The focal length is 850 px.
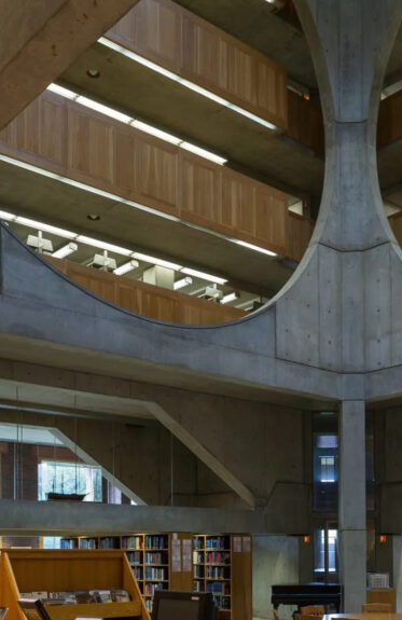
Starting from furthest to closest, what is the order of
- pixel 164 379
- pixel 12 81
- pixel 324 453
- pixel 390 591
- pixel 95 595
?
1. pixel 324 453
2. pixel 164 379
3. pixel 390 591
4. pixel 95 595
5. pixel 12 81

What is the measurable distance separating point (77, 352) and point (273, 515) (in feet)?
21.2

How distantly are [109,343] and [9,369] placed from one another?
6.08ft

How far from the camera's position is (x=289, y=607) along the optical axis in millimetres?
17754

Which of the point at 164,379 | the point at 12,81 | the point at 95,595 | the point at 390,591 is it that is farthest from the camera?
the point at 164,379

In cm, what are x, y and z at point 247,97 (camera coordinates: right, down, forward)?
(87, -389, 1598)

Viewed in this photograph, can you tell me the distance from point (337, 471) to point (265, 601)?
4207 mm

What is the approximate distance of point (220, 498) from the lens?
19787 mm

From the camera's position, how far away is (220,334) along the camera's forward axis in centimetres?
1402

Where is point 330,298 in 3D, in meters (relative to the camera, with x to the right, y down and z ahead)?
(2.37, -0.21, 15.50)

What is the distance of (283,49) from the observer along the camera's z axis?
18.5 metres

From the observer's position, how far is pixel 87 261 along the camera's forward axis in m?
18.7

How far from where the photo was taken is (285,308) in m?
14.9

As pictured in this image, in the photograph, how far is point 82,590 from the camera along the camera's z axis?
613 cm

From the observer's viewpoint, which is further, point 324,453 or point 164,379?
point 324,453

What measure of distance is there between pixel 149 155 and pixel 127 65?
63.8 inches

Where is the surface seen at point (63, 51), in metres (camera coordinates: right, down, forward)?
(-0.58, -1.10, 3.77)

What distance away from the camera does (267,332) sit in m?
14.6

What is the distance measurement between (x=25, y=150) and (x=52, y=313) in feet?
8.37

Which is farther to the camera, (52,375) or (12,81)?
(52,375)

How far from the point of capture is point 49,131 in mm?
13063

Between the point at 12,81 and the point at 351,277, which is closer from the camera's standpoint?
the point at 12,81

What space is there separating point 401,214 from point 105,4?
1412 centimetres
